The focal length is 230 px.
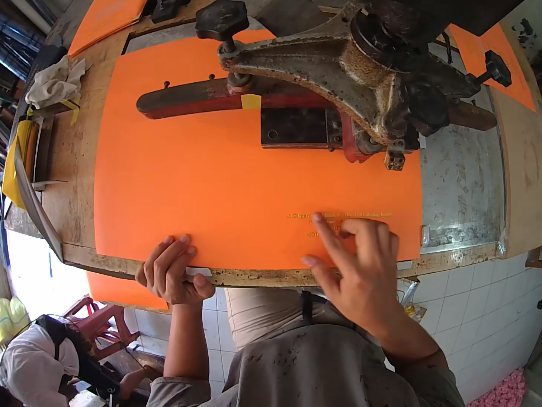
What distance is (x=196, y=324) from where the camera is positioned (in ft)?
1.141

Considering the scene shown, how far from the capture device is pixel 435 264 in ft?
0.941

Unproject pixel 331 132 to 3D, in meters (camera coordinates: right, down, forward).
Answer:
(0.068, -0.080, 0.244)

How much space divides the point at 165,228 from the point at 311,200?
20.2 cm

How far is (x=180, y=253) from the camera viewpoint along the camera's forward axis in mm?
269

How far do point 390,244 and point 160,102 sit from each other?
304 millimetres

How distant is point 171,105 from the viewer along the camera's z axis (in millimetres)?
215

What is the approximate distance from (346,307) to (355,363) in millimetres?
128

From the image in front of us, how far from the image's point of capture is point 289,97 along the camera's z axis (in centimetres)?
21.1

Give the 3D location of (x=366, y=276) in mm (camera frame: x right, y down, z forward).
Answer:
(103, 79, 223)

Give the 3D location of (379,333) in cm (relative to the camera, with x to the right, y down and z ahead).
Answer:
(14.0, 17.0, 24.0)

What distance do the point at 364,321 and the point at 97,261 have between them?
0.415 metres

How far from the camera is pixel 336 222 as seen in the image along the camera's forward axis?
287 mm

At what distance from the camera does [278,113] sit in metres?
0.248

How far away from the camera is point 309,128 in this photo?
0.803 feet

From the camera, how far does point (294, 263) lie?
0.290 metres

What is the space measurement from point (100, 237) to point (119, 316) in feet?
3.732

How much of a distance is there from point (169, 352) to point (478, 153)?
27.06 inches
